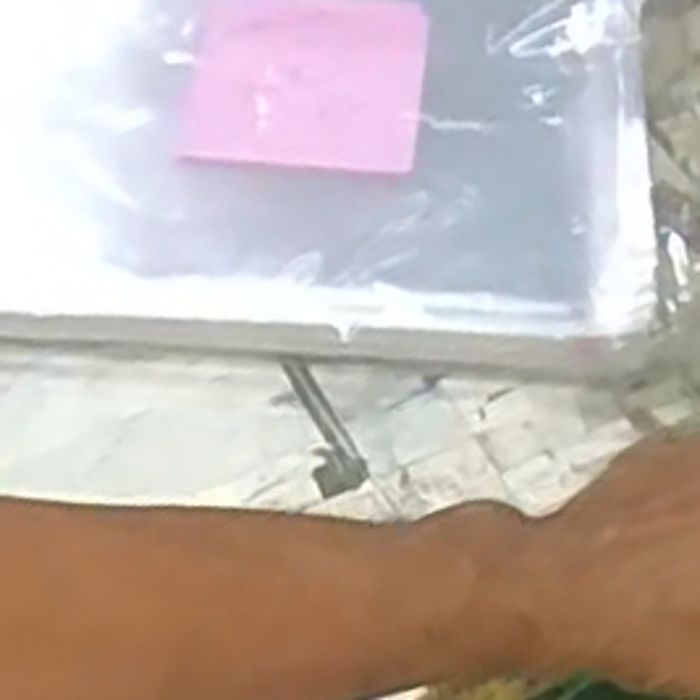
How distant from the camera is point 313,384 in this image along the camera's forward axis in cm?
63.2

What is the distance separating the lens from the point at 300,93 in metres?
0.709

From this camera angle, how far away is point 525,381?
63.1 centimetres

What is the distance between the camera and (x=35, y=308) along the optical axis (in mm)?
642

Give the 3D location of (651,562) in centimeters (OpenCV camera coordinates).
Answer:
(8.9, 6.2, 45.4)

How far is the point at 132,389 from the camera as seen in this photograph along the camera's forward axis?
0.638 metres

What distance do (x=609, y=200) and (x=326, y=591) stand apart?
0.292 meters

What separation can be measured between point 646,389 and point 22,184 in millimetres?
285

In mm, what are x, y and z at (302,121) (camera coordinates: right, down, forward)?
(-21, -102, 699)

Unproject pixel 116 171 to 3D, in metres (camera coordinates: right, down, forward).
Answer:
(-0.103, -0.078, 0.684)

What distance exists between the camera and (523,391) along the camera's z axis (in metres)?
0.629

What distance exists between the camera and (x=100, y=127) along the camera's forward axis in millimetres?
699

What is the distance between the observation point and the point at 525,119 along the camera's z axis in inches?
26.73

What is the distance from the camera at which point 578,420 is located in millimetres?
625

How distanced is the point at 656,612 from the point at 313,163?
0.301m

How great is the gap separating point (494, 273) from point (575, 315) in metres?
0.040

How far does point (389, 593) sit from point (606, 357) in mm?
237

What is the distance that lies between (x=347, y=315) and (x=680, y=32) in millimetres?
235
